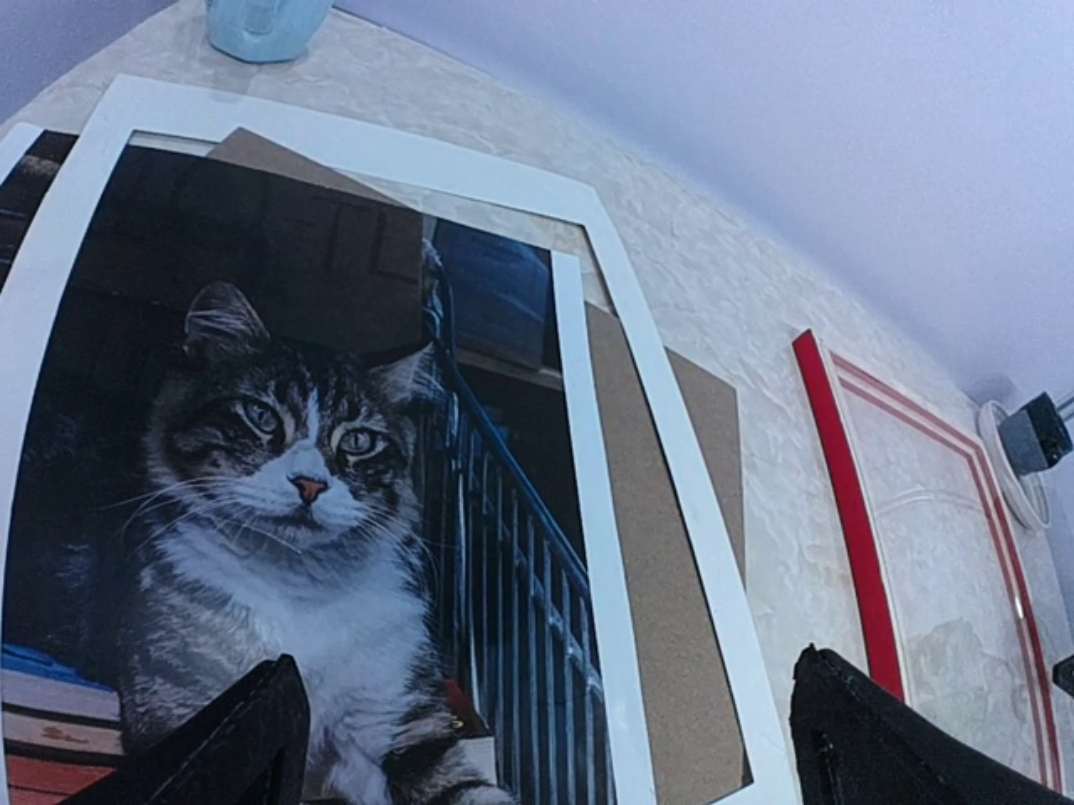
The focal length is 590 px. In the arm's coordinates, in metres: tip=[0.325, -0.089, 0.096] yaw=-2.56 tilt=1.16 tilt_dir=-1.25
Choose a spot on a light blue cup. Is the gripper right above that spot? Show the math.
Light blue cup: pixel (259, 32)
Going straight down, the gripper lands at: (402, 728)
Error right in the picture ≈ -0.140 m
Error up in the picture ≈ 0.305 m
Picture right, in the arm's axes = (cos(yaw), sin(yaw)) = (cos(-2.56), sin(-2.56)) = (-0.836, -0.549)
Picture up, in the arm's axes = (-sin(yaw), cos(yaw)) = (0.549, -0.836)
Move = error right × picture right + error up × picture up = -0.140 × (-0.836, -0.549) + 0.305 × (0.549, -0.836) = (0.284, -0.178) m
New position = tip + move = (0.325, -0.089) + (0.284, -0.178) = (0.609, -0.267) m
Length of the move = √(0.284² + (-0.178)²) = 0.335 m
Lined up (within 0.02 m)? 0.335 ≥ 0.02, so no
